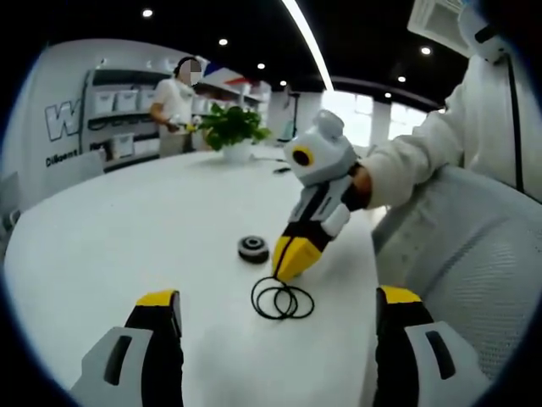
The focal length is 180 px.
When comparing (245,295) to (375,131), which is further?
(375,131)

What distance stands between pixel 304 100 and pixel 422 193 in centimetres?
528.2

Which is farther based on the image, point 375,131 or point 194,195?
point 375,131

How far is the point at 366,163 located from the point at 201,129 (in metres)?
0.783

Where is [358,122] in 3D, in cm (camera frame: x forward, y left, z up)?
(424.5, -233.0, 240.1)

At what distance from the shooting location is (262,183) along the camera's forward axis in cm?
57.1

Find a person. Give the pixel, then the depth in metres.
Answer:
(179, 102), 1.183 metres

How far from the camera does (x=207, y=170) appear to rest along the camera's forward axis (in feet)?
2.326

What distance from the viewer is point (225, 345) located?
0.121 m

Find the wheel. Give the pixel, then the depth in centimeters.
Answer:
(252, 248), 23.3 centimeters

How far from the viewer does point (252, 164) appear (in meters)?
0.883

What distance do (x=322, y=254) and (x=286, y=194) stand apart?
0.263 metres

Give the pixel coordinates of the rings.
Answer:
(281, 298)

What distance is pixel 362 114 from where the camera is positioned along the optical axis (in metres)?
4.135

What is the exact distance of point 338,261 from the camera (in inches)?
9.64

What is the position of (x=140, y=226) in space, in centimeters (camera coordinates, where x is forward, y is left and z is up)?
(27.0, 25.6, -3.5)

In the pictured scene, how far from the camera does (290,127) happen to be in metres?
2.074

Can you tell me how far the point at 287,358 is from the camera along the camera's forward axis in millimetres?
115

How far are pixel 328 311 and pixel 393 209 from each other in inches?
10.10

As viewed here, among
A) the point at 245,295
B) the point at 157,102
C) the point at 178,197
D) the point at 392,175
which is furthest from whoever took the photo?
the point at 157,102
